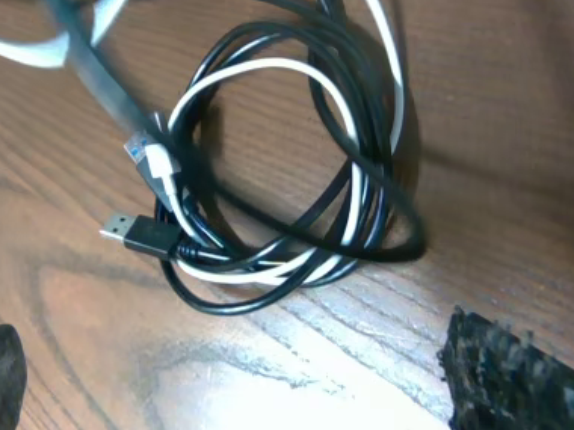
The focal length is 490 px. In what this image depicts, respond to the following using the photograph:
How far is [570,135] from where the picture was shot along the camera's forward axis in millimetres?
156

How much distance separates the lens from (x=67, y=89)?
25.7cm

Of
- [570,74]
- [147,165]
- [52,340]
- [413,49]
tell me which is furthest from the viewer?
[52,340]

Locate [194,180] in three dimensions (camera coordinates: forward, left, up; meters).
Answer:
(0.205, 0.040, 0.015)

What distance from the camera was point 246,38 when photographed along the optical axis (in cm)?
20.7

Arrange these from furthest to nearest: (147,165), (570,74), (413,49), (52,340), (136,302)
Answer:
(52,340) → (136,302) → (147,165) → (413,49) → (570,74)

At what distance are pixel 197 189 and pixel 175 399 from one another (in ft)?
0.294

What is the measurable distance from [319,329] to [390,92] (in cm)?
8.9

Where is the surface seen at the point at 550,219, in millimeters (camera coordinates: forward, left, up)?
(156, -77, -1)

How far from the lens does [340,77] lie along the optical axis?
0.580ft

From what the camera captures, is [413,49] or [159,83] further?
[159,83]

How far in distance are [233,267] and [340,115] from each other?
0.230ft

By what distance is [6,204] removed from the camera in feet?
0.888

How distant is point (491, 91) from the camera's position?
0.546 ft

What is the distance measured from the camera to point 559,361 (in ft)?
0.498

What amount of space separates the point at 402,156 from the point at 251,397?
0.107 metres

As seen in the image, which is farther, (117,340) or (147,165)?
(117,340)

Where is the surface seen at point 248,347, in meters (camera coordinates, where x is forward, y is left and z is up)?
(0.194, 0.016, -0.052)

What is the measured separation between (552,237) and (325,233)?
69mm

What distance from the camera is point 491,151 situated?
165 millimetres

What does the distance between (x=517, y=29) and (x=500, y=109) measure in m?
0.026

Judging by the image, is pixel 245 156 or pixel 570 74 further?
pixel 245 156

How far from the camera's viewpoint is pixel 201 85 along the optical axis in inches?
8.14
